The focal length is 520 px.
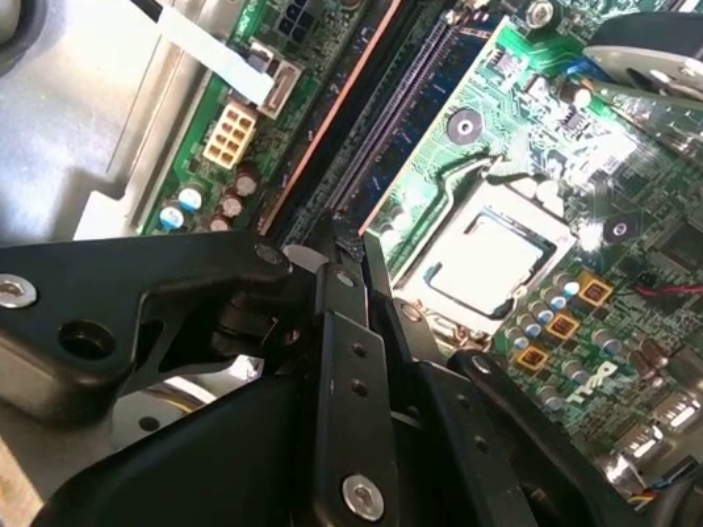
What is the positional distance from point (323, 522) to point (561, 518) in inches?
2.08

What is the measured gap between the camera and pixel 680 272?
0.700 ft

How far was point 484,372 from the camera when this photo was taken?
0.12m

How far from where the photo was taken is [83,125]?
0.18 m

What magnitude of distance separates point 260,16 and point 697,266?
0.619ft

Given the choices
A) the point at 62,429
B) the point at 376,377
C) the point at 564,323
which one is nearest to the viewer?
the point at 62,429

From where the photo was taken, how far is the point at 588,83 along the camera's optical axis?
165 millimetres

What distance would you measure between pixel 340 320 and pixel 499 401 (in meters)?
0.04

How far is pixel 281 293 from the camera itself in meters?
0.11

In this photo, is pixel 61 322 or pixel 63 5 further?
pixel 63 5

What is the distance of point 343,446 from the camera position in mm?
69

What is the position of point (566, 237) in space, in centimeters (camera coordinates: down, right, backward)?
(-1.0, 8.0, -19.8)

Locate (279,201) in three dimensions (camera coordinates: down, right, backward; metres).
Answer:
(-0.020, -0.023, -0.165)

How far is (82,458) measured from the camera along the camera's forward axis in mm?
63

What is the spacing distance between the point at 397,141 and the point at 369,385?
4.32 inches

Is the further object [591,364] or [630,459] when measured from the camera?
[630,459]

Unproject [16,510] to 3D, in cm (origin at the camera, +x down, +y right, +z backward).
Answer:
(2.9, -4.0, -5.8)

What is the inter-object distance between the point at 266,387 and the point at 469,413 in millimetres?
36

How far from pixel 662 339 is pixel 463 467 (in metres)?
0.19

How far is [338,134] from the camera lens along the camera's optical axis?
169 millimetres

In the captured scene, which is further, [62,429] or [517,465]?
[517,465]

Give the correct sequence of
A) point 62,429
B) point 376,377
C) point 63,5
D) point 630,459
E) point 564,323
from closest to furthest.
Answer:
point 62,429 → point 376,377 → point 63,5 → point 564,323 → point 630,459

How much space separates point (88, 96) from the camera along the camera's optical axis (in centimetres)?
17.9
